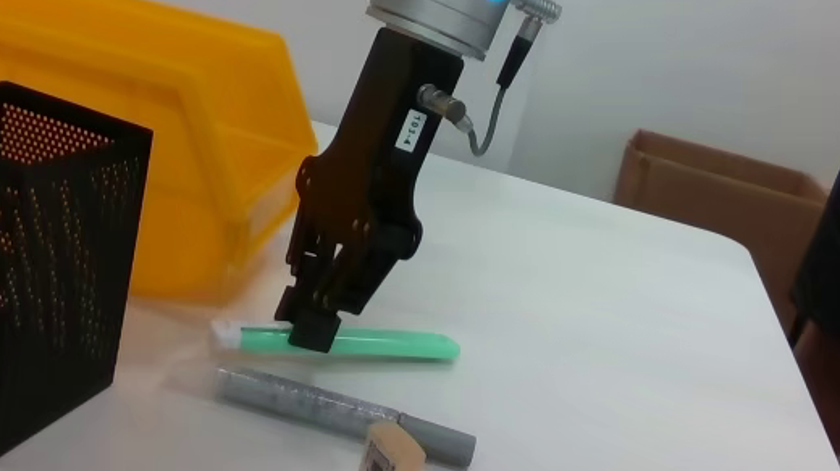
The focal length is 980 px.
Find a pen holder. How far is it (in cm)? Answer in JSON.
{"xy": [18, 184], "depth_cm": 30.8}
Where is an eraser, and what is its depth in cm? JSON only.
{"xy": [391, 463], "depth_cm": 33.7}
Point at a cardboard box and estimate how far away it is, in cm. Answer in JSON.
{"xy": [764, 205], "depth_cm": 243.4}
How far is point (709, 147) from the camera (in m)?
2.737
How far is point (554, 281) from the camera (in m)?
0.619
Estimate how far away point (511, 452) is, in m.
0.417
